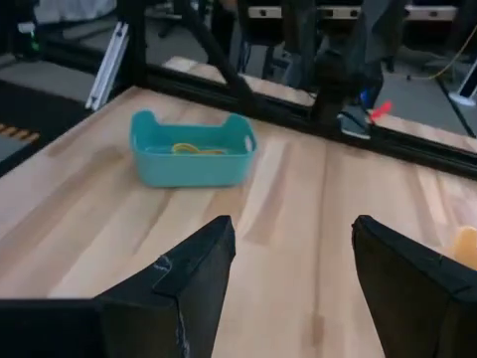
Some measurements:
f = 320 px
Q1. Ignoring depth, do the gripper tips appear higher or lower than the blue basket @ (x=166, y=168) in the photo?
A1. Lower

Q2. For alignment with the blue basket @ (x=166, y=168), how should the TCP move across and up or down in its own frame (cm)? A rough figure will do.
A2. Left by 13 cm and down by 7 cm

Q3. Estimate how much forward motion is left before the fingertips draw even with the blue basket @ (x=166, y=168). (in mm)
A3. 261 mm

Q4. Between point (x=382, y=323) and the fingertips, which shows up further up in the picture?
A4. The fingertips

